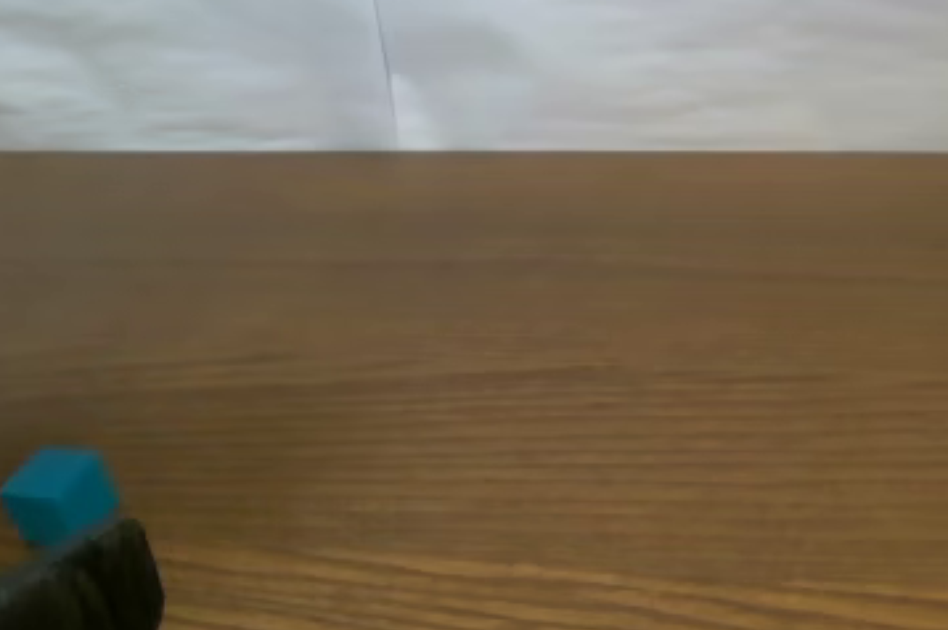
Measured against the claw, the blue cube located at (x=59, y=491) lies left.
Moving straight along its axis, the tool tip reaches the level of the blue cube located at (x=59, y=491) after 7.2 in.
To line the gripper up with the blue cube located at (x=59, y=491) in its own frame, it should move 7.8 in left and 5.8 in down.
